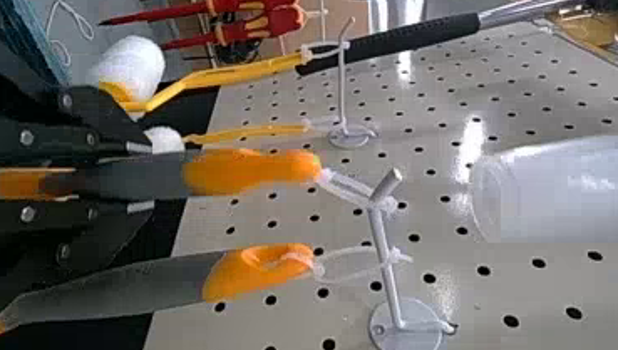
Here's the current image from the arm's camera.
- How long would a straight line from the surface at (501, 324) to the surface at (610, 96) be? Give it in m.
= 0.248
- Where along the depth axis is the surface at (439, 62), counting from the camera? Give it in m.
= 0.405
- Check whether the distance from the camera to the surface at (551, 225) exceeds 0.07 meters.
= yep
